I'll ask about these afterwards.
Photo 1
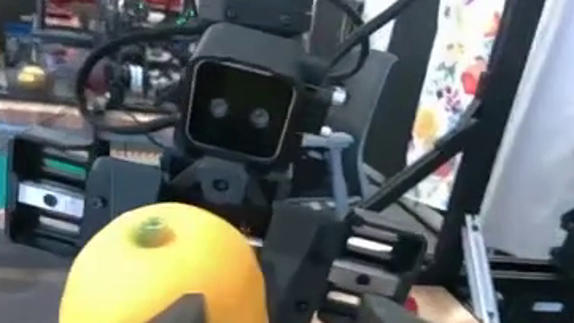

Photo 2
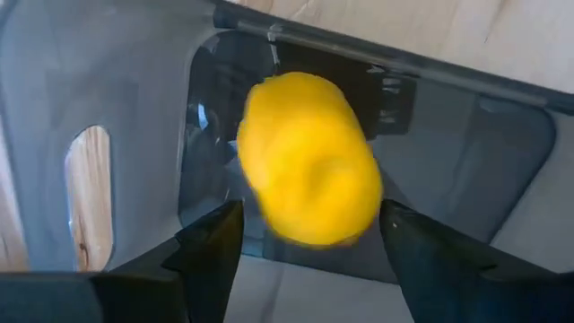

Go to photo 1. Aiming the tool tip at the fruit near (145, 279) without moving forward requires 0.03 metres left and 0.00 metres up.
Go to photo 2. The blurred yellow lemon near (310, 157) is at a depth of 0.09 metres.
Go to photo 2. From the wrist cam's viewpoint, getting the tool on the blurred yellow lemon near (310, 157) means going up.
